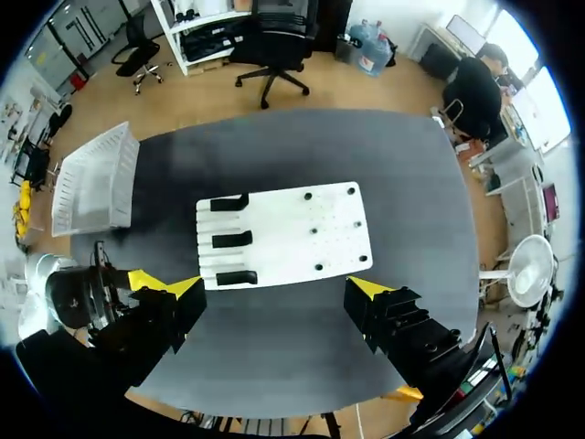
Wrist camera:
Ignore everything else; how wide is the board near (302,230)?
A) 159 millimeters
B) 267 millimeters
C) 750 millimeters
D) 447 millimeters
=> A
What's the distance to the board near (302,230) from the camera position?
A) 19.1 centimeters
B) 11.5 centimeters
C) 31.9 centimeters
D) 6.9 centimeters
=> C
